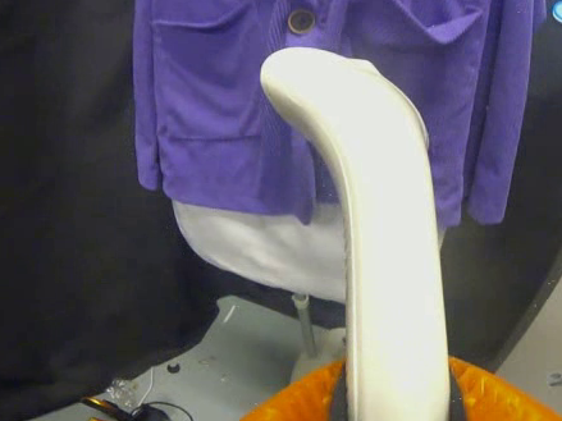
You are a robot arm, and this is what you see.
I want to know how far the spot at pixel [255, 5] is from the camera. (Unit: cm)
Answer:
It's about 32.1 cm away.
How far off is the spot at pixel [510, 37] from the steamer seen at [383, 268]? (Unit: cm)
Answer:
Looks like 27.7 cm.
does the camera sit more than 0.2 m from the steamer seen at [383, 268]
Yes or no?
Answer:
no
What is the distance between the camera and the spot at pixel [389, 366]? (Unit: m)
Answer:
It's 0.107 m away.
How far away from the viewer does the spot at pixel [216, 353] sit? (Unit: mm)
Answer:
1314 mm, roughly.
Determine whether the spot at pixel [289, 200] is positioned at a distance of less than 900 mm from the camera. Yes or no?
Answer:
yes
